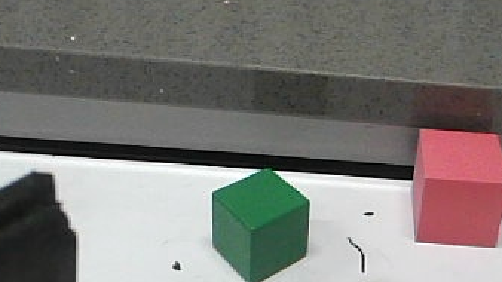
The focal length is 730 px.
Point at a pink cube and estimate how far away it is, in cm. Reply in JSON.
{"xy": [462, 183], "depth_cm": 49.9}
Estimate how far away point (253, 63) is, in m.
0.547
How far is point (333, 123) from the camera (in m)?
0.569
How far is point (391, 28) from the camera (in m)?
0.615
